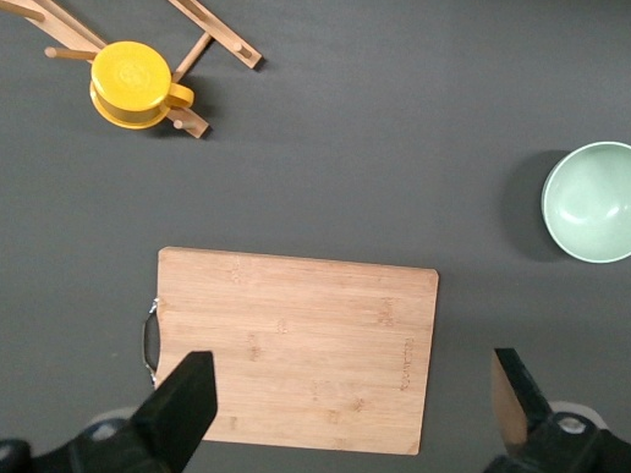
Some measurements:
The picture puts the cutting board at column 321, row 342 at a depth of 22.5 inches.
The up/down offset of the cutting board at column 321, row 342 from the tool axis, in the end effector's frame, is 5.7 inches down.
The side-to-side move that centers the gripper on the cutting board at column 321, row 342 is 2.7 inches left.
